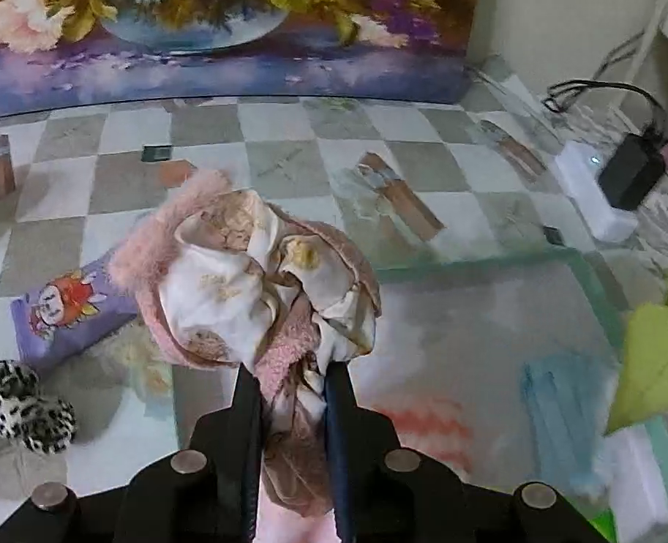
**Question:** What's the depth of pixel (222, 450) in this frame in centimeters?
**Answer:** Roughly 8.3 cm from the viewpoint.

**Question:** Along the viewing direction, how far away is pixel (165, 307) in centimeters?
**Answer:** It's about 10.5 cm away.

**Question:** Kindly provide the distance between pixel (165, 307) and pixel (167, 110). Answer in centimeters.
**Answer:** My estimate is 32.6 cm.

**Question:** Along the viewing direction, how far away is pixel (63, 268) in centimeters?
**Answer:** Pixel (63, 268) sits about 25.7 cm away.

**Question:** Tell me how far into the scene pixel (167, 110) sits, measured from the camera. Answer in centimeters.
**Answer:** It's 37.0 cm away.

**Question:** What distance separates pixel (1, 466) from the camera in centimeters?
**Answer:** Estimated at 17.7 cm.

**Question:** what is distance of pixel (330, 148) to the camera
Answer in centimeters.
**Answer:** Pixel (330, 148) sits about 36.8 cm away.

